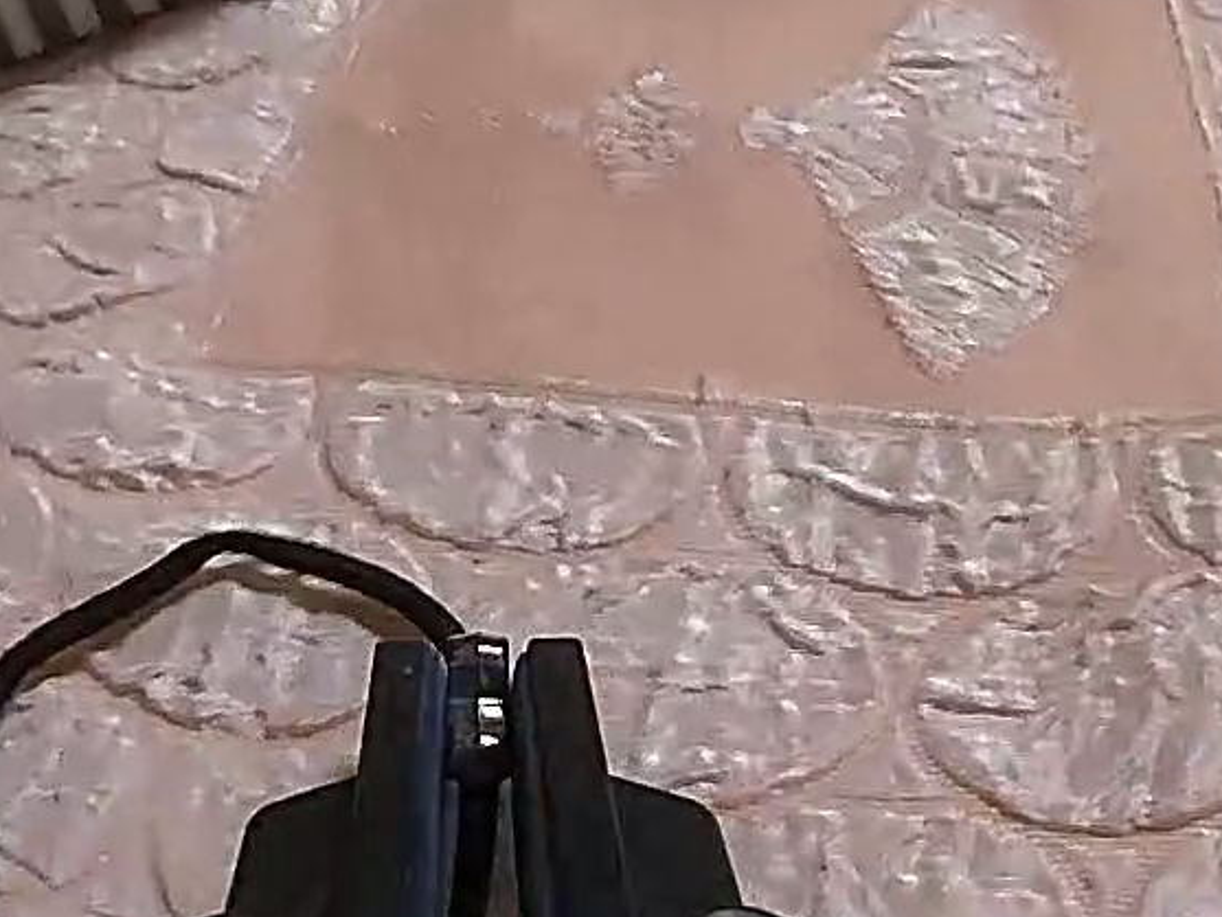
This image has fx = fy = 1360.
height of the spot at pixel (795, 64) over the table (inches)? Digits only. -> 0.0
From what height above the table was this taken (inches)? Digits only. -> 4.9
